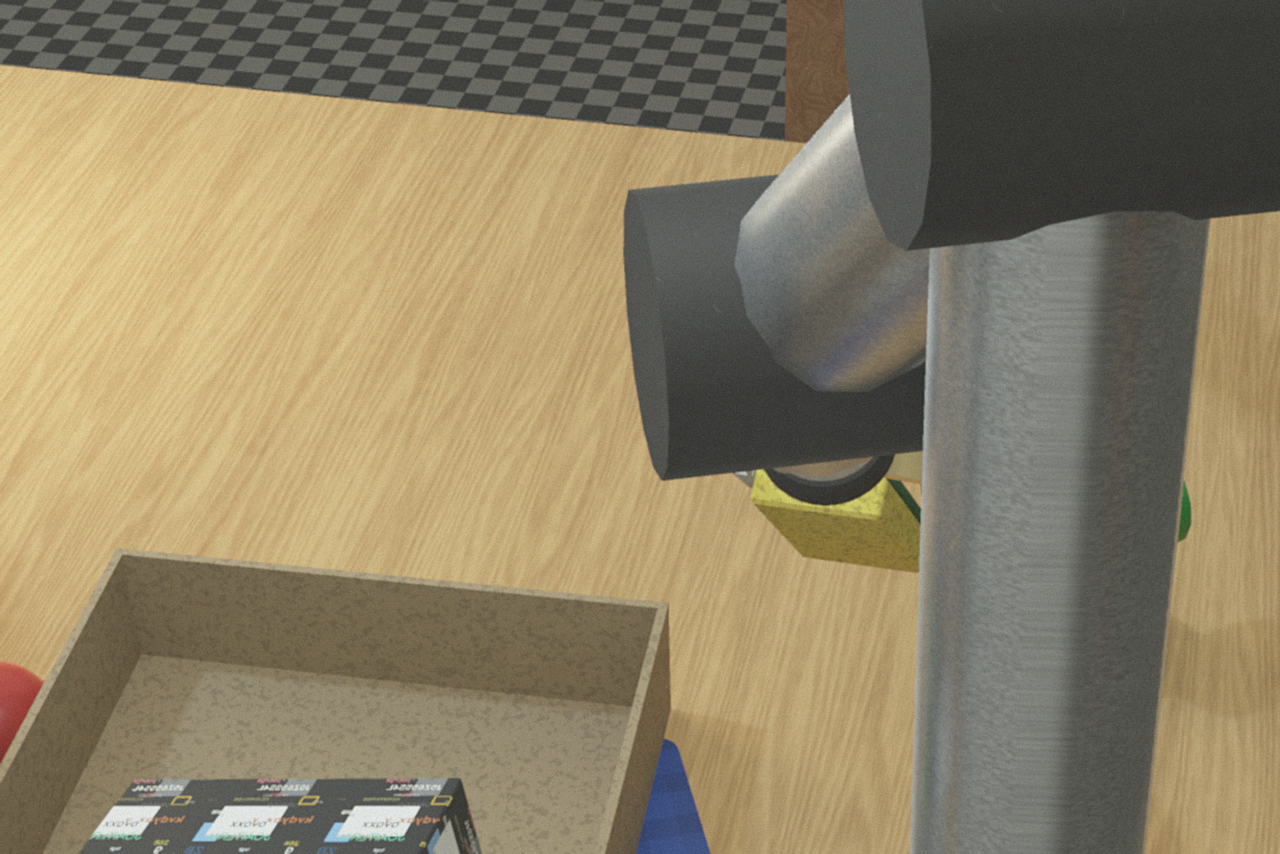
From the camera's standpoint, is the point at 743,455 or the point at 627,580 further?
the point at 627,580

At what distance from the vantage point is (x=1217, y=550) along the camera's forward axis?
142.4 cm

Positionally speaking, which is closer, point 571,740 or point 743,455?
point 743,455

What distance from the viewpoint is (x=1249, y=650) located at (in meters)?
1.356

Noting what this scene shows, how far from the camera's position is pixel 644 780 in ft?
4.115

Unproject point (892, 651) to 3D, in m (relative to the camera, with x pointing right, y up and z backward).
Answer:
(0.138, -0.123, -1.362)

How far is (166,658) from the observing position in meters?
1.367

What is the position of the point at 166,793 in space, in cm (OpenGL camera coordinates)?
(-21.0, -16.3, -110.2)

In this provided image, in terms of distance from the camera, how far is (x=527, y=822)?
49.69 inches

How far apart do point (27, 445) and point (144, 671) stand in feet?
0.772

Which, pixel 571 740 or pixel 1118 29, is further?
pixel 571 740

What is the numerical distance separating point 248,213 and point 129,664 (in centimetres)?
47.6

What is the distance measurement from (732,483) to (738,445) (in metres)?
0.596

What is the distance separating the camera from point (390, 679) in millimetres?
1348

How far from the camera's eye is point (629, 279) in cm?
94.6

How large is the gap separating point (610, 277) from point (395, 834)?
687 millimetres

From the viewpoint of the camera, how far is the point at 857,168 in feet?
2.530
